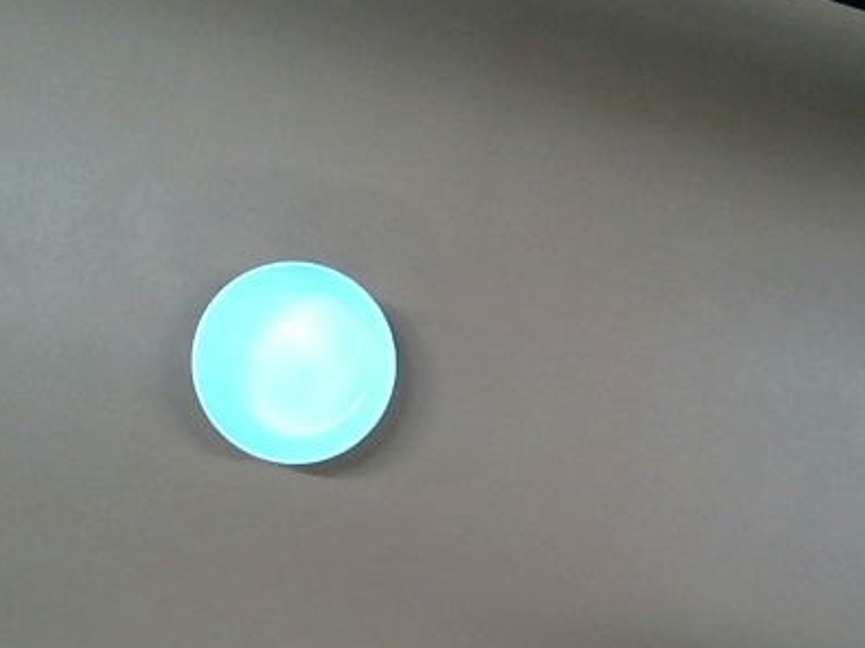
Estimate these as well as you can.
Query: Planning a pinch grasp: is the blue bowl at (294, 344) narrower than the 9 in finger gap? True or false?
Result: true
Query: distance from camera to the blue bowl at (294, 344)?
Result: around 53.2 cm
